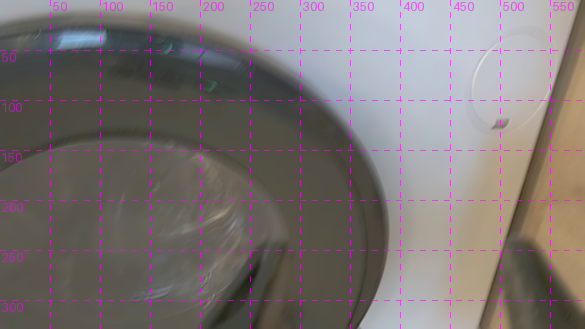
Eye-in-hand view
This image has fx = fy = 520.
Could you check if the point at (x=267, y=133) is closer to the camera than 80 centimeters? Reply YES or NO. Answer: YES
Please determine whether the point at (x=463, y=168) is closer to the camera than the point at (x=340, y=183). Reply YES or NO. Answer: NO
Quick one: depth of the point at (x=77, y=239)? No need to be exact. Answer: It's about 54 centimeters away.
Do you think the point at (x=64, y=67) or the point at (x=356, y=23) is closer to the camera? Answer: Closer: the point at (x=64, y=67)
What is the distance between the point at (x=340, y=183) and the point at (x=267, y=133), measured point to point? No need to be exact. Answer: Close to 9 centimeters.
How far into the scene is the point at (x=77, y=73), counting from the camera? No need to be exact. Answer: Maybe 42 centimeters.
